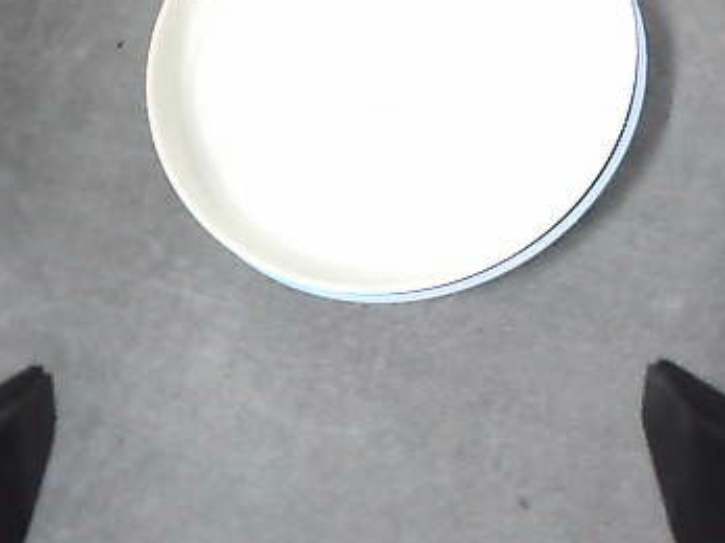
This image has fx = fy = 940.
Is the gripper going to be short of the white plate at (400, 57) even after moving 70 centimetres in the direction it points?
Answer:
no
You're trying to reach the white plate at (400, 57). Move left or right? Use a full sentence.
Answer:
From the hand's current position, the white plate at (400, 57) is to the right.
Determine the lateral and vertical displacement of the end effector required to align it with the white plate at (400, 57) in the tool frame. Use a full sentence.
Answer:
The sideways and vertical offset from the gripper's axis to the white plate at (400, 57) is 2.3 centimetres to the right and 3.3 centimetres down.
